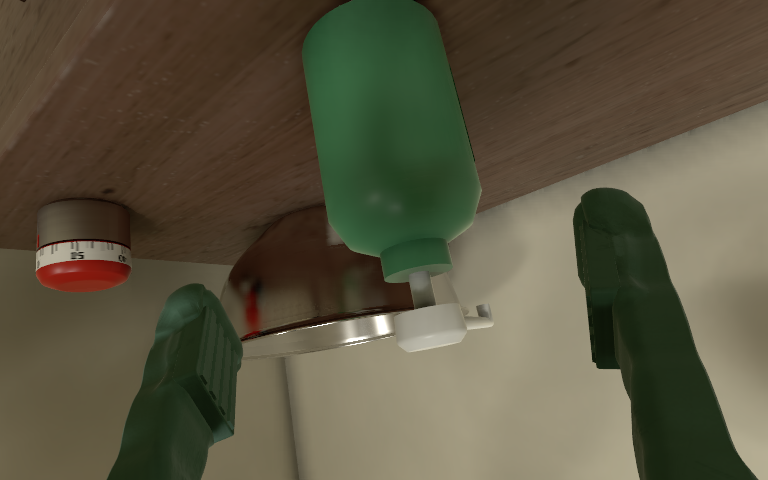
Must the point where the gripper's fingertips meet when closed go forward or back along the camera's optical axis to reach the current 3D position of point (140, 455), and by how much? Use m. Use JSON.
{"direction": "back", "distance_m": 0.048}

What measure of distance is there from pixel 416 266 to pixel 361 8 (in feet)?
0.39

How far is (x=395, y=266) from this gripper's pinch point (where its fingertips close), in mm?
66

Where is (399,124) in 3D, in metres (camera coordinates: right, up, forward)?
(0.006, 0.048, 0.192)

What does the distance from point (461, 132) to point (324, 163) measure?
0.06 m

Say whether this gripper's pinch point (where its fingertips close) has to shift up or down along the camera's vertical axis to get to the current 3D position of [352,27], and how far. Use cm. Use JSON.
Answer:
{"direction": "up", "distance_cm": 10.7}

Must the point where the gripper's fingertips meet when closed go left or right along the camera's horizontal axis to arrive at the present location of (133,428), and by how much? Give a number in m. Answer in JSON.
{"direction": "left", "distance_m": 0.054}

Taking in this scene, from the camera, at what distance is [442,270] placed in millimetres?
215

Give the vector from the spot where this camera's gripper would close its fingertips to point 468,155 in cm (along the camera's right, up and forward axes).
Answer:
(3.5, 4.9, 7.0)

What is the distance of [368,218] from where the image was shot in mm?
193

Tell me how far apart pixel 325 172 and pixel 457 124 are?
0.208 ft

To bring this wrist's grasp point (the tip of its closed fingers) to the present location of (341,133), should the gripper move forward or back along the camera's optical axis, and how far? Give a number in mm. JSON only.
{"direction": "forward", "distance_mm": 66}

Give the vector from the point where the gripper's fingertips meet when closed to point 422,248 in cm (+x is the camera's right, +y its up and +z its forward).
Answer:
(1.4, 0.8, 6.4)

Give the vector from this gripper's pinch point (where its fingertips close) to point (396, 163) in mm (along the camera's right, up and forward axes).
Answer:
(2, 43, 52)

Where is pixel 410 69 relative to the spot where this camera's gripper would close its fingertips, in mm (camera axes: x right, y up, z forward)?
(9, 86, 67)

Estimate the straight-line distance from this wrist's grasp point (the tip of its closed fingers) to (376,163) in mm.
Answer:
69

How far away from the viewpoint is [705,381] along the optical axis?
6.8 centimetres

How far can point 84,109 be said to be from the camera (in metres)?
0.25

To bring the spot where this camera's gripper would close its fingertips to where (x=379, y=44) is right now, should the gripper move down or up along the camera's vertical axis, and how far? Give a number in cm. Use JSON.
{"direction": "up", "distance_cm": 9.8}

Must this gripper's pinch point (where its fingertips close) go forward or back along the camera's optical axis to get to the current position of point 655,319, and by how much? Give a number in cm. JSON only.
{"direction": "back", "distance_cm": 5.4}
